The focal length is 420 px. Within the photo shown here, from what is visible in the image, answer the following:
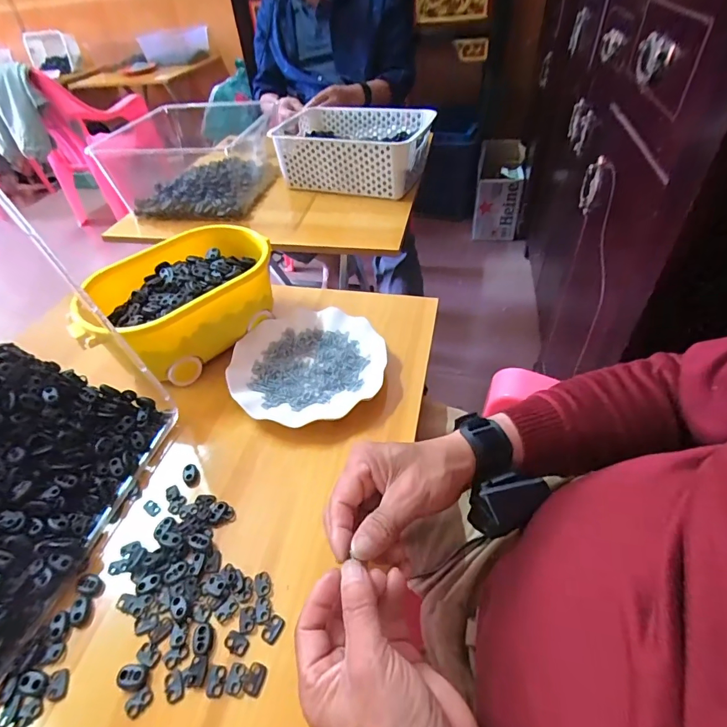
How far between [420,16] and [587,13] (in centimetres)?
71.9

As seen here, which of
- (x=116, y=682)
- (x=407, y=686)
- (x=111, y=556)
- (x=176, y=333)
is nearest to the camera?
(x=407, y=686)

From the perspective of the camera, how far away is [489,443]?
0.355 m

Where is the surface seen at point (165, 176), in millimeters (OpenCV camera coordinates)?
(-734, -691, 1506)

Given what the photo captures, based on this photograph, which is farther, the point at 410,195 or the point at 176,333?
the point at 410,195

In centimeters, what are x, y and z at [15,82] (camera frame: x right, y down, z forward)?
(-121.4, -98.3, 138.3)

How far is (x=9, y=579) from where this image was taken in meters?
0.336

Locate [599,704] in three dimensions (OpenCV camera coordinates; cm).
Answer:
(11.6, 16.8, 22.4)

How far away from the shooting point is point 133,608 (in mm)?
344

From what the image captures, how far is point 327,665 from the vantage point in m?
0.276

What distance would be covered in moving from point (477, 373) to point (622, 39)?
0.742 meters

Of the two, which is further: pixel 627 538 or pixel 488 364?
pixel 488 364

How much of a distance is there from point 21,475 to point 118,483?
0.080m

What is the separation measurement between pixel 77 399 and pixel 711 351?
58.7cm

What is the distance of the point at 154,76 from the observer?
2.118 meters

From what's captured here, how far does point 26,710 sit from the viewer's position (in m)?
0.305

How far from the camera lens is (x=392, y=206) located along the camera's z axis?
0.838 metres

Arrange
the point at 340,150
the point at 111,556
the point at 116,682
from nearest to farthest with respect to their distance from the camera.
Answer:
1. the point at 116,682
2. the point at 111,556
3. the point at 340,150

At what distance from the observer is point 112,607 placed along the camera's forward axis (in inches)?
13.71

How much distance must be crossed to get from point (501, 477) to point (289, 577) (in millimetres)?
194

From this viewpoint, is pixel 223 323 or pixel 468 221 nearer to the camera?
pixel 223 323

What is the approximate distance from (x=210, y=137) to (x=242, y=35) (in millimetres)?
386

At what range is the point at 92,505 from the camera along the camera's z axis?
393 mm
